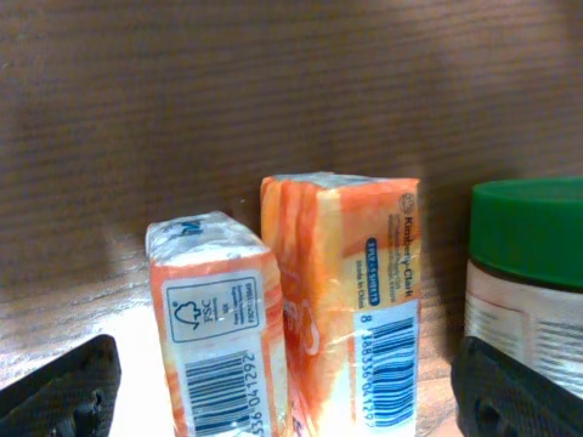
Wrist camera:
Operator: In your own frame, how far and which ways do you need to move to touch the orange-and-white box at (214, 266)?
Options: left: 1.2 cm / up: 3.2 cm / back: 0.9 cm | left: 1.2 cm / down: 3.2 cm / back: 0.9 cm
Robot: left: 1.2 cm / up: 3.2 cm / back: 0.9 cm
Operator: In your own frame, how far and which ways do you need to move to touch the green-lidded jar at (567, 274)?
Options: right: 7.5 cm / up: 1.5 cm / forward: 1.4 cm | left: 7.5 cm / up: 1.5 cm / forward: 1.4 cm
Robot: right: 7.5 cm / up: 1.5 cm / forward: 1.4 cm
